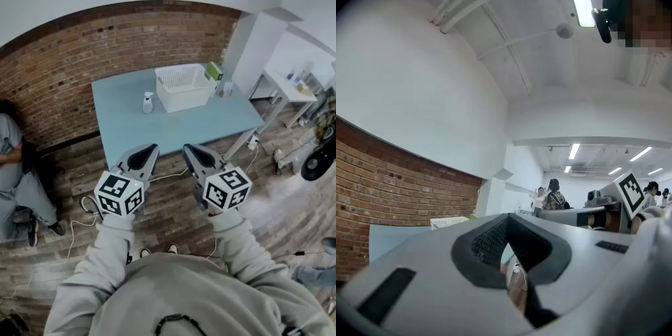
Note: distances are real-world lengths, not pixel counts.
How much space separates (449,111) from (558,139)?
1469 mm

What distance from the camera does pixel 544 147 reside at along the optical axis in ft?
11.55

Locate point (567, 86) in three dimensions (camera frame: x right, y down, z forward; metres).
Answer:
(1.234, -1.610, 1.383)

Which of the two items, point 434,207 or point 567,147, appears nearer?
point 434,207

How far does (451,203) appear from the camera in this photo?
1.10 meters

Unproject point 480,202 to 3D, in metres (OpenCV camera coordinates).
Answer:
(-0.357, 0.527, 1.452)

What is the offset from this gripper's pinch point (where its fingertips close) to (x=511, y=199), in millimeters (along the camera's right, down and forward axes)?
(190, 819, 2507)

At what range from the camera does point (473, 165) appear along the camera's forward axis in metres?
1.22

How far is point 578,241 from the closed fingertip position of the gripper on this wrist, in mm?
74

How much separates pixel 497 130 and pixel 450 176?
41.36 inches

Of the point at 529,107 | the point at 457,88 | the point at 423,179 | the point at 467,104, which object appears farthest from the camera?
the point at 529,107

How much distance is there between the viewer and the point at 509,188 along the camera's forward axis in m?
2.50

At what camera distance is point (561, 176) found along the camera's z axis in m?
5.51

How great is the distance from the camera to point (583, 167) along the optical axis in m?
4.46

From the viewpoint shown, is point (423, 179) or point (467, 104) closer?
point (423, 179)

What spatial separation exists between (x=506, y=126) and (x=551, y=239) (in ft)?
6.35

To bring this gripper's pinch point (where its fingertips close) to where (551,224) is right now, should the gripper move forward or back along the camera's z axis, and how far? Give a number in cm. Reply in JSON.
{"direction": "back", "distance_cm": 3.6}

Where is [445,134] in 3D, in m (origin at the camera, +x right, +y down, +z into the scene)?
(-0.577, -0.322, 0.864)

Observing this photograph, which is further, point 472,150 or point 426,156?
point 472,150

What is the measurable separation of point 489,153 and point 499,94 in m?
1.21

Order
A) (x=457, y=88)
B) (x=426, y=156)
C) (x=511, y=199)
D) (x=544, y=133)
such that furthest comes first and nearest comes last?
(x=511, y=199) > (x=544, y=133) > (x=457, y=88) > (x=426, y=156)

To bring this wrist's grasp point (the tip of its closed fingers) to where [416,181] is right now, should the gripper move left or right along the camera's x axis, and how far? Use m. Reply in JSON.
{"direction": "left", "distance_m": 0.834}

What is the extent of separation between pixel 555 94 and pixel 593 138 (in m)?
1.11

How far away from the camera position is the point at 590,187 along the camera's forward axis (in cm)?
451.7

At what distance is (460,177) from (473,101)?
1013 mm

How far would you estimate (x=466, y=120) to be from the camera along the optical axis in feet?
3.53

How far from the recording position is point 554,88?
151.6 centimetres
